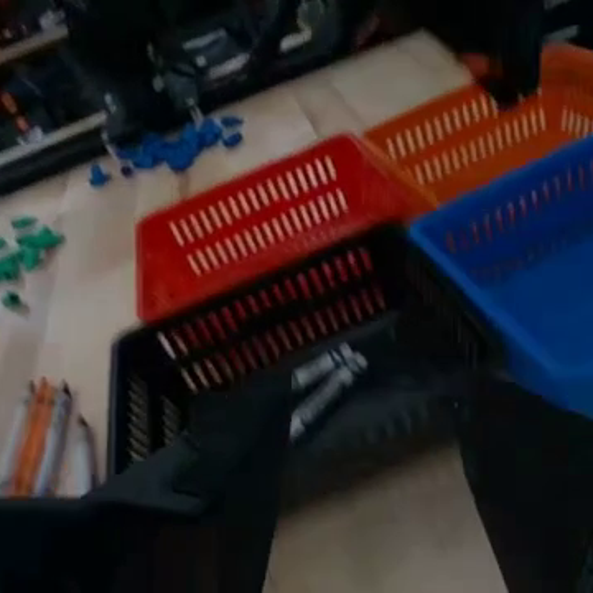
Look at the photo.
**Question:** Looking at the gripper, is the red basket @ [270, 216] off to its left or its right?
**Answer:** left

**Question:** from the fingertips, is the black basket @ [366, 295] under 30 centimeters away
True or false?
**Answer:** true

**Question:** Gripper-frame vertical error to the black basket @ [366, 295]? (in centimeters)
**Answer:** 4.0 centimeters down

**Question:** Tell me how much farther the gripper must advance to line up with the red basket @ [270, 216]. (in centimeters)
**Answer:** approx. 26.9 centimeters

